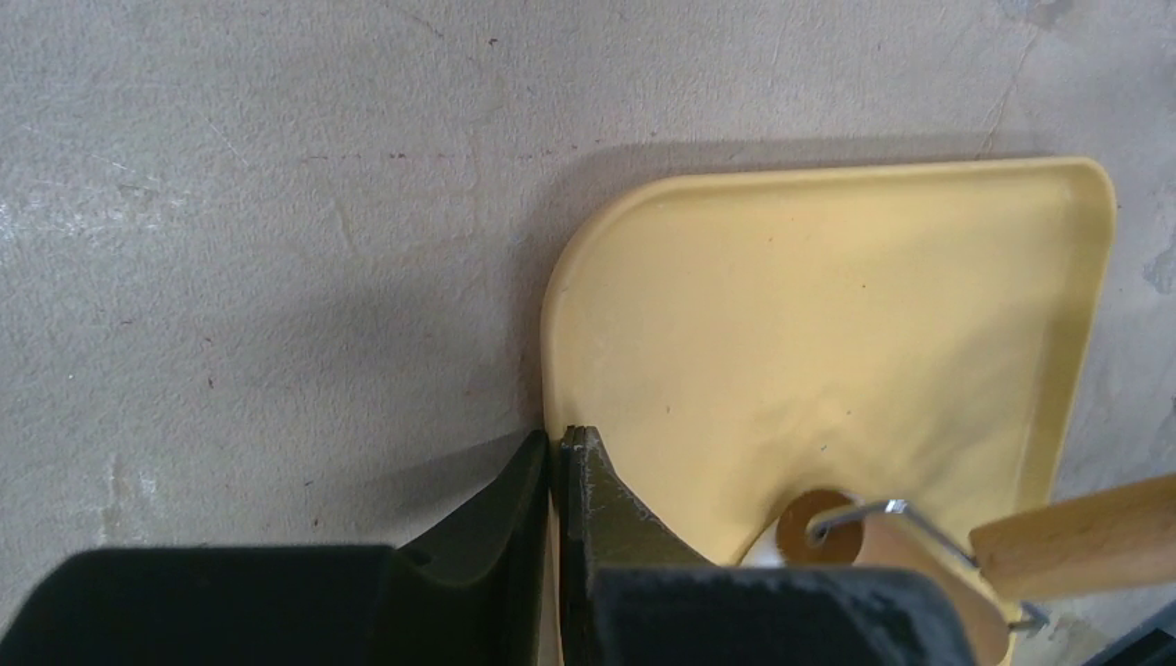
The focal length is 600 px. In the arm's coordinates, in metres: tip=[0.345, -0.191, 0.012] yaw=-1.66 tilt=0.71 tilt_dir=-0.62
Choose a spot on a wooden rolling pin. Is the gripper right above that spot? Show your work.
Wooden rolling pin: pixel (1092, 544)
Going straight down, the gripper lands at: (558, 428)
Gap right in the image ≈ 0.141 m
Gap up in the image ≈ -0.038 m
Image right, in the arm's axes = (cos(yaw), sin(yaw)) = (cos(-1.66), sin(-1.66)) = (-0.089, -0.996)
Image up, in the arm's axes = (-sin(yaw), cos(yaw)) = (0.996, -0.089)
Move = gap right × image right + gap up × image up = 0.141 × (-0.089, -0.996) + (-0.038) × (0.996, -0.089) = (-0.050, -0.137) m
Goal = tip + move = (0.345, -0.191) + (-0.050, -0.137) = (0.295, -0.328) m
Distance to move = √((-0.050)² + (-0.137)²) = 0.146 m
Lined up (within 0.02 m)? 0.146 ≥ 0.02, so no
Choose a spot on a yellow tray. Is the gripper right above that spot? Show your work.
Yellow tray: pixel (818, 325)
Going straight down, the gripper lands at: (558, 428)
Gap right in the image ≈ 0.084 m
Gap up in the image ≈ 0.020 m
Image right, in the arm's axes = (cos(yaw), sin(yaw)) = (cos(-1.66), sin(-1.66)) = (-0.089, -0.996)
Image up, in the arm's axes = (-sin(yaw), cos(yaw)) = (0.996, -0.089)
Move = gap right × image right + gap up × image up = 0.084 × (-0.089, -0.996) + 0.020 × (0.996, -0.089) = (0.012, -0.085) m
Goal = tip + move = (0.345, -0.191) + (0.012, -0.085) = (0.357, -0.276) m
Distance to move = √(0.012² + (-0.085)²) = 0.086 m
Lined up (within 0.02 m)? 0.086 ≥ 0.02, so no
